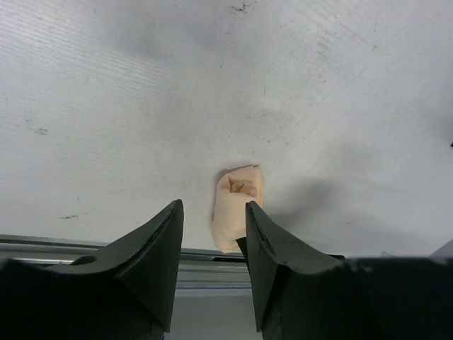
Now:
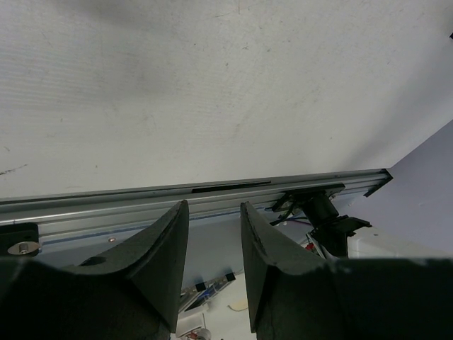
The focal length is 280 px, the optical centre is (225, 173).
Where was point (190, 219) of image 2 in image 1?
[209, 288]
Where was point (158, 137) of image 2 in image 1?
[191, 203]
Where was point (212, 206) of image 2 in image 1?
[231, 277]
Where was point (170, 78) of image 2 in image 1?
[208, 158]
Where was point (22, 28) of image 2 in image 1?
[116, 119]
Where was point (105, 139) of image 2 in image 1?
[149, 200]
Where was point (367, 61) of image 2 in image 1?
[375, 158]
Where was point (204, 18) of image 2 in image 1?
[238, 119]
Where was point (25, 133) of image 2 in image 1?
[94, 188]
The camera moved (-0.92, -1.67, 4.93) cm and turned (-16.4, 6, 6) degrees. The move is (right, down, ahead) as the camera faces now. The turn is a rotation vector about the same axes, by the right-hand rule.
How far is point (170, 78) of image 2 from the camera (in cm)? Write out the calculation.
In image 1: (208, 158)
Lens distortion: small
Without the rotation = (208, 158) rotated by (16.4, -6, -6) degrees = (170, 77)
Disparity in y = 77 - 78 = -1 px, too small to triangulate
Depth ≈ 22.5 cm
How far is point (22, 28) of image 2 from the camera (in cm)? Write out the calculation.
In image 1: (116, 119)
Lens distortion: small
Without the rotation = (116, 119) rotated by (16.4, -6, -6) degrees = (57, 39)
Disparity in x = 57 - 22 = 35 px
Pixels from centre = 57 - 225 = -168 px
Depth = (focal length * move right - pixels from centre * move ahead) / disparity = (280 * (-0.92) - (-168) * 4.93) / 35 = (-257.6 - (-828.24)) / 35 = 570.64 / 35 = 16.3 cm
